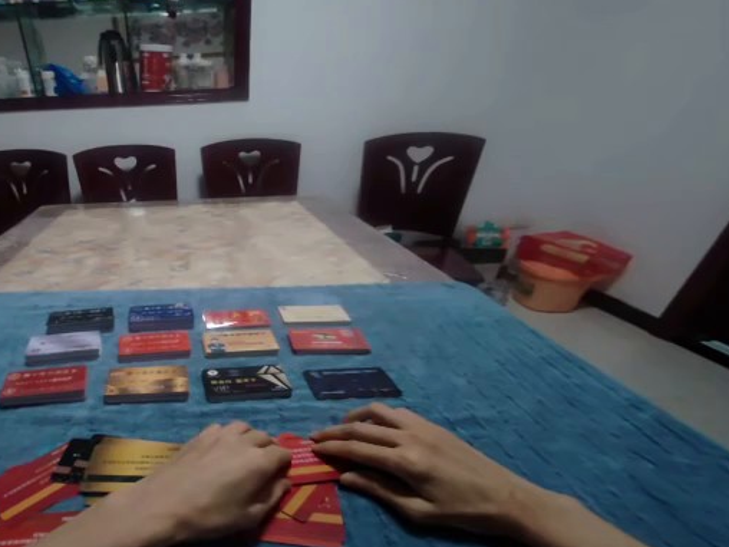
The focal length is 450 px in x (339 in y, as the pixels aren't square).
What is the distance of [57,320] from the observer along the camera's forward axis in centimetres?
50.0

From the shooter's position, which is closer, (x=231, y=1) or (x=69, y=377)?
(x=69, y=377)

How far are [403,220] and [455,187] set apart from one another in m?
0.239

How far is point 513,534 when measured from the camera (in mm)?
329

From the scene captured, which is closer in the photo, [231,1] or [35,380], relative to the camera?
[35,380]

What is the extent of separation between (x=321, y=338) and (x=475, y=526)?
0.297m

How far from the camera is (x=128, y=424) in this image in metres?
0.369

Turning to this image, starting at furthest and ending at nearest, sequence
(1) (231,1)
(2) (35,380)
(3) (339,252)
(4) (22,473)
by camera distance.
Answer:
(1) (231,1)
(3) (339,252)
(2) (35,380)
(4) (22,473)

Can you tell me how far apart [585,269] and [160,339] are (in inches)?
85.04

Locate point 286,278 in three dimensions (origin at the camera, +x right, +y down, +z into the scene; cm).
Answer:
(-12.4, 1.0, 78.5)

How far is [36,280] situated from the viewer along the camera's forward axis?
0.671m

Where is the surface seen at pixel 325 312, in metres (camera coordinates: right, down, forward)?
(-0.051, 0.072, 0.659)

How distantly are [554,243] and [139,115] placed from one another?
1.907m

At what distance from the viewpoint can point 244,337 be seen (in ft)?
1.801

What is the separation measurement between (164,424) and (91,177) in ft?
5.612

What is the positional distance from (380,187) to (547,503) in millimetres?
1865

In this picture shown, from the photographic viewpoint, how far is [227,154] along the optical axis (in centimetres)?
183.5

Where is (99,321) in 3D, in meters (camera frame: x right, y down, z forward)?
(-0.329, 0.082, 0.516)

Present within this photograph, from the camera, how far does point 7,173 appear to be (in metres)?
1.568

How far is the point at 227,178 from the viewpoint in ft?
6.119

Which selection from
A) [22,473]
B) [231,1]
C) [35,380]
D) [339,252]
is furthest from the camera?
[231,1]

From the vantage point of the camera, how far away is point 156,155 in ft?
5.611
